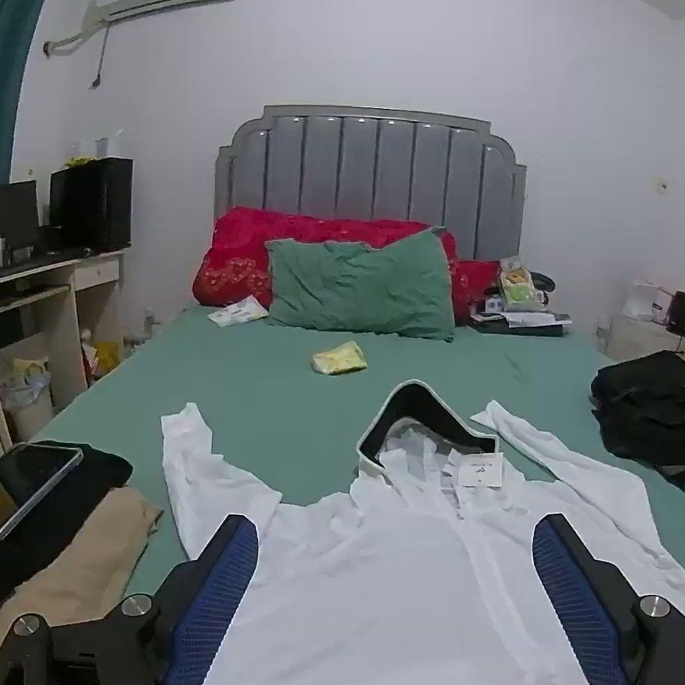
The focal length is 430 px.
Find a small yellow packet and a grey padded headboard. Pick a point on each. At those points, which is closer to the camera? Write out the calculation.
Small yellow packet: at (340, 360), depth ≈ 99.5 cm
Grey padded headboard: at (310, 160), depth ≈ 167.1 cm
Depths: 99.5 < 167.1
Answer: small yellow packet
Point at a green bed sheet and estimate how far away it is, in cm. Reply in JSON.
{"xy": [287, 423], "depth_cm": 74.3}
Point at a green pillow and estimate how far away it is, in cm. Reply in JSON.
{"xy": [329, 285], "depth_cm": 134.4}
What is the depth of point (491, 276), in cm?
150.6
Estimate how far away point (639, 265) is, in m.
2.140
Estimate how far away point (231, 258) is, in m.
1.441
